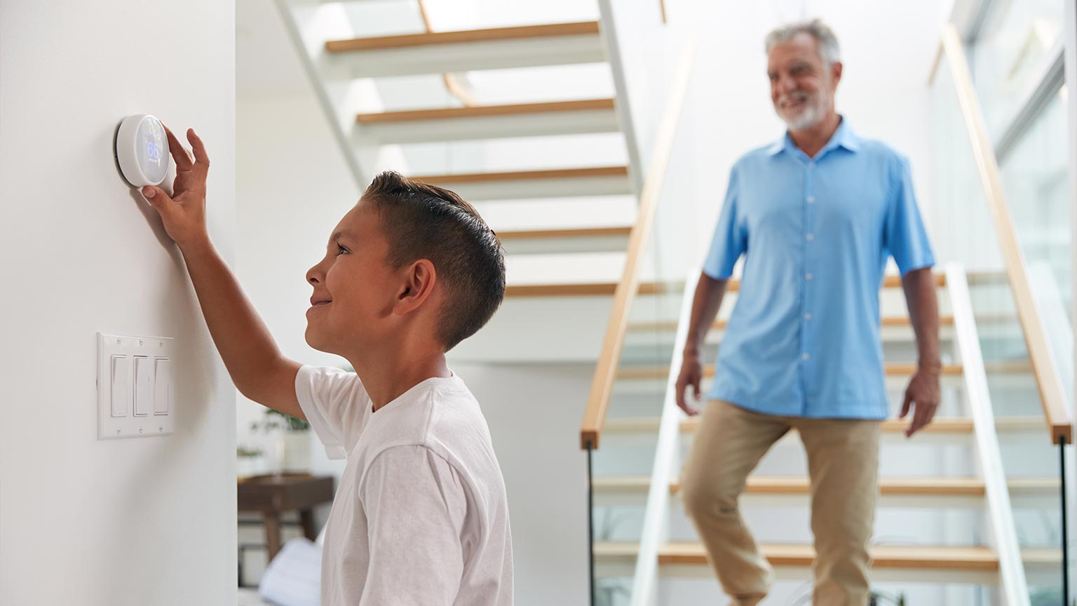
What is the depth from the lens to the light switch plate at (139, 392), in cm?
106.2
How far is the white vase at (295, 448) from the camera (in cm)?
578.9
